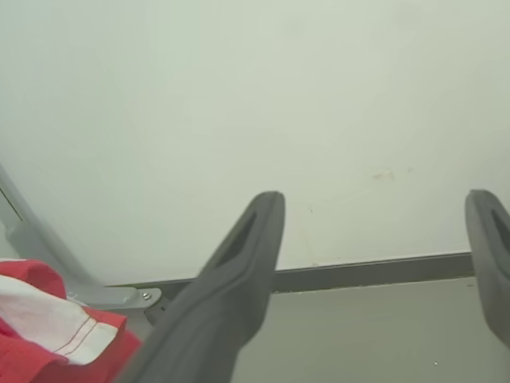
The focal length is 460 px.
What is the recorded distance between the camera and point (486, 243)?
82mm

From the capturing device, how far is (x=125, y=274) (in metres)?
0.982

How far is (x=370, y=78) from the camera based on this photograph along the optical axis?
1.940 ft

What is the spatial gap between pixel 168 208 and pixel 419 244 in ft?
1.402

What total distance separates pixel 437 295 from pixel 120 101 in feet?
1.879

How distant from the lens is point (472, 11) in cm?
49.7

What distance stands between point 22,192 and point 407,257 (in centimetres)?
68.6

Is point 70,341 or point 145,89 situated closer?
point 70,341

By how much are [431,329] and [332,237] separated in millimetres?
220

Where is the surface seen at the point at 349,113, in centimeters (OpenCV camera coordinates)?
(12.8, -11.0, 62.9)

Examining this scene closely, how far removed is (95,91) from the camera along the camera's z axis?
76.2 cm

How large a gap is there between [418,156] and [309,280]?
0.321 metres

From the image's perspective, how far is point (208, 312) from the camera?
82mm

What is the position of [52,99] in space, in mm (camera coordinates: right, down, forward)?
(-297, -141, 799)

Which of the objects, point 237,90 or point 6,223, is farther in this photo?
point 6,223

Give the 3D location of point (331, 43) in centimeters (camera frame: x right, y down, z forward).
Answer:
(9.6, -19.2, 58.6)

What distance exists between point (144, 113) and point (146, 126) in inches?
0.86

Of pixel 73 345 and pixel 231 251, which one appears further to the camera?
pixel 73 345

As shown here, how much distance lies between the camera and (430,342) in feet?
2.079

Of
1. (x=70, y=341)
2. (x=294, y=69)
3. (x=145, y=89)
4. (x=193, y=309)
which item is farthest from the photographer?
(x=145, y=89)

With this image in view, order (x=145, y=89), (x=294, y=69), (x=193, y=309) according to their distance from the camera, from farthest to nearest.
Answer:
(x=145, y=89)
(x=294, y=69)
(x=193, y=309)

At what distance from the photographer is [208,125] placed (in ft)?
2.375

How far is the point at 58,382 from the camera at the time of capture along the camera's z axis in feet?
0.973
